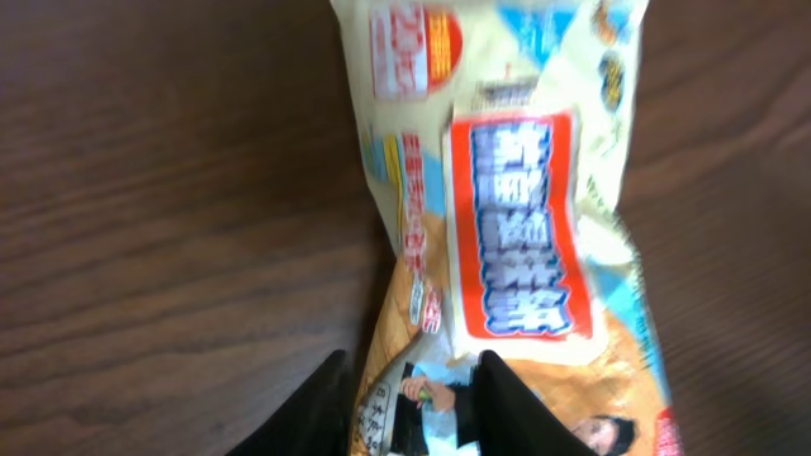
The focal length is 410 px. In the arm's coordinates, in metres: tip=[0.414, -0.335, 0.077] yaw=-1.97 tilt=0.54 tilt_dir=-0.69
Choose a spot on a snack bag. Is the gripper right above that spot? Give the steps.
Snack bag: pixel (494, 82)
Spot straight below the gripper: (383, 336)
Gap right in the picture ≈ 0.034 m
Gap up in the picture ≈ 0.083 m
Picture right, in the arm's axes = (cos(yaw), sin(yaw)) = (cos(-1.97), sin(-1.97)) = (-0.389, -0.921)
Picture up, in the arm's axes = (-sin(yaw), cos(yaw)) = (0.921, -0.389)
Move = gap right × picture right + gap up × picture up = 0.034 × (-0.389, -0.921) + 0.083 × (0.921, -0.389) = (0.063, -0.064) m
Target = tip + move = (0.414, -0.335) + (0.063, -0.064) = (0.477, -0.399) m
Distance to move = √(0.063² + (-0.064)²) = 0.090 m
Lined up (within 0.02 m)? 0.090 ≥ 0.02, so no
